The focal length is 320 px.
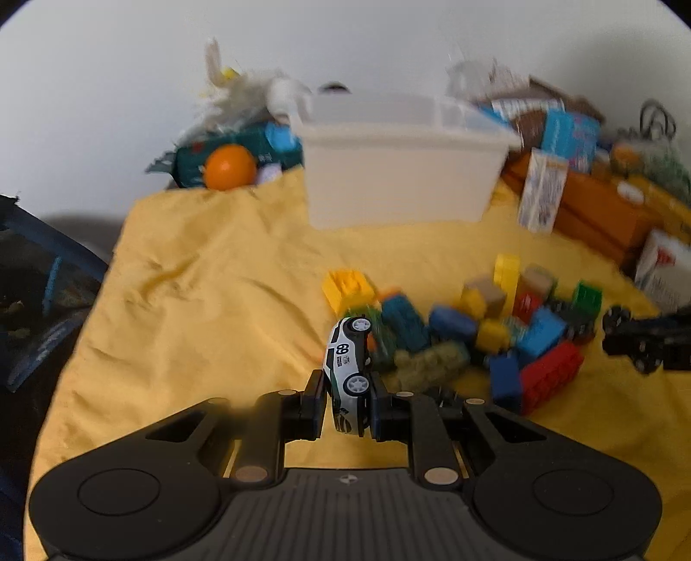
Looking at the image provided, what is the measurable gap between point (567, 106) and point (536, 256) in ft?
1.200

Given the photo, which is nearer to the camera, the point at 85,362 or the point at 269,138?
the point at 85,362

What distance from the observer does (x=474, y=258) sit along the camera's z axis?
334 mm

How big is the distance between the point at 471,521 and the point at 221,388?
0.184 meters

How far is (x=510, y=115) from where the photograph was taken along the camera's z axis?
0.464 m

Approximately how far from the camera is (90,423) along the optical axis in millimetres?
159

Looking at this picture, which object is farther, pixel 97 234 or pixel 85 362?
pixel 97 234

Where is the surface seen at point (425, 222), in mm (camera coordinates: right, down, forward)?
(102, -106, 393)

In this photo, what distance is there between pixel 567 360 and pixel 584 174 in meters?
0.409

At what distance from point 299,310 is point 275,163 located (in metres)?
0.382

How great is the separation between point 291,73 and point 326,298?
1.969 ft

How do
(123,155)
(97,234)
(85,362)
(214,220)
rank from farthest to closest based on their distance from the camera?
(97,234), (123,155), (214,220), (85,362)

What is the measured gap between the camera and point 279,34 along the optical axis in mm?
500

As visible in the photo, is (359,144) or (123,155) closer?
(359,144)

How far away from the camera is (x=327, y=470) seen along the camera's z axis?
0.063 meters

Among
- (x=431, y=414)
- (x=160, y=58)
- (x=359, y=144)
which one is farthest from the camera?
(x=160, y=58)

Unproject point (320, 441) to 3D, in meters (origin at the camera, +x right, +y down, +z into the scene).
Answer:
(-0.014, 0.077, 0.171)

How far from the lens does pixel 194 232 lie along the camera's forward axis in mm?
344

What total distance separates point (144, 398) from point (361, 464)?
150 mm

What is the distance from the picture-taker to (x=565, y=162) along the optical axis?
34.1 cm

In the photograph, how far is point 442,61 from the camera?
1.982 ft

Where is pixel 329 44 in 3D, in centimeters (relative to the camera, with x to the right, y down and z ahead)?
(-3.5, -58.0, 54.0)

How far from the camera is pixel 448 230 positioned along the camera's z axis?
0.383 m
